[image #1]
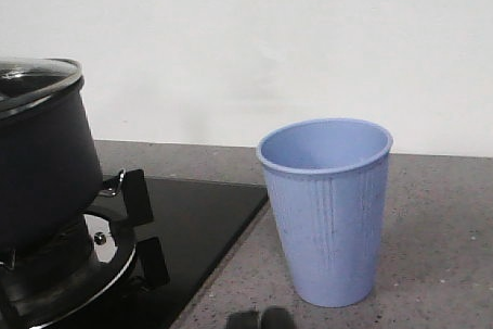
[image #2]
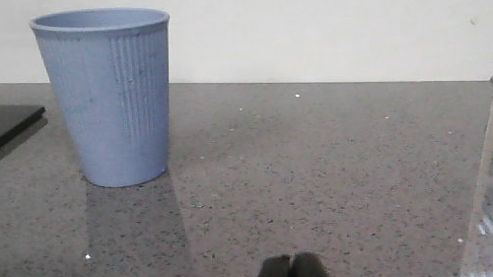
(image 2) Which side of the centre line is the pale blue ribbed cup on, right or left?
Left.
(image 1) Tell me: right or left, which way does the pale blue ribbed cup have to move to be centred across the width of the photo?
Left.
